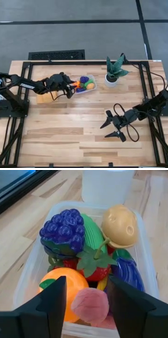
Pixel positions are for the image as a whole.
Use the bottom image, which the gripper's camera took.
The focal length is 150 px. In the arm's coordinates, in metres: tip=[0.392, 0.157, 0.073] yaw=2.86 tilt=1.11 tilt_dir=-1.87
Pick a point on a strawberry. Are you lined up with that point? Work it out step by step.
Strawberry: pixel (93, 265)
Where the gripper would land if lowered straight down: (78, 321)
Error right in the picture ≈ 0.011 m
Error up in the picture ≈ 0.030 m
Picture right, in the arm's axes = (cos(yaw), sin(yaw)) = (cos(2.86), sin(2.86)) = (-0.961, 0.278)
Picture up, in the arm's axes = (-sin(yaw), cos(yaw)) = (-0.278, -0.961)
Move = error right × picture right + error up × picture up = 0.011 × (-0.961, 0.278) + 0.030 × (-0.278, -0.961) = (-0.019, -0.026) m
New position = tip + move = (0.392, 0.157) + (-0.019, -0.026) = (0.373, 0.131) m
Length of the move = √((-0.019)² + (-0.026)²) = 0.032 m
Lined up (within 0.02 m)? 0.032 ≥ 0.02, so no
